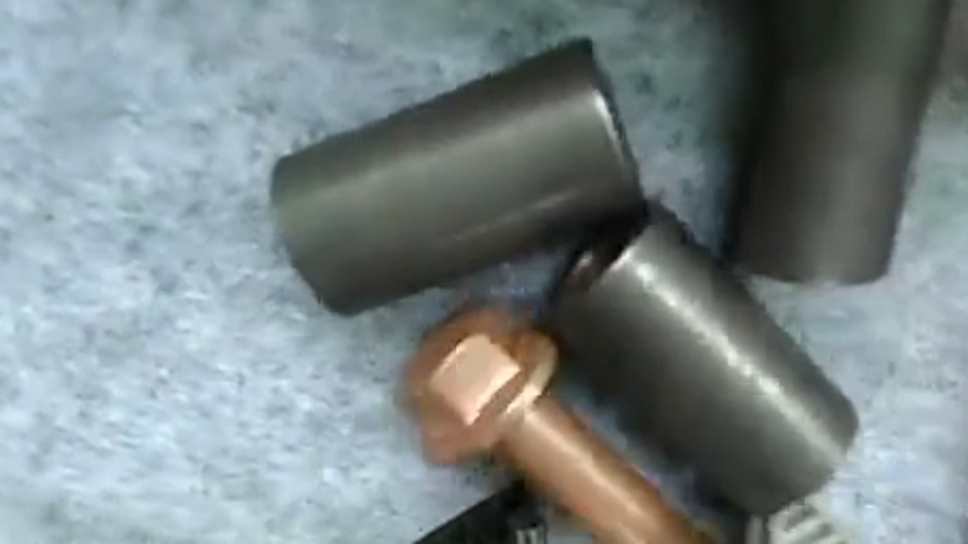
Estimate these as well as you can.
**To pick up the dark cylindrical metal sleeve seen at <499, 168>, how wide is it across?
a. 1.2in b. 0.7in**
b

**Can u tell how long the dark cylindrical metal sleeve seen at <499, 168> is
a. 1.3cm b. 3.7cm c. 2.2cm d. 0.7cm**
b

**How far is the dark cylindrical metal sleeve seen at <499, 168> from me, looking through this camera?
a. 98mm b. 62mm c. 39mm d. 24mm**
a

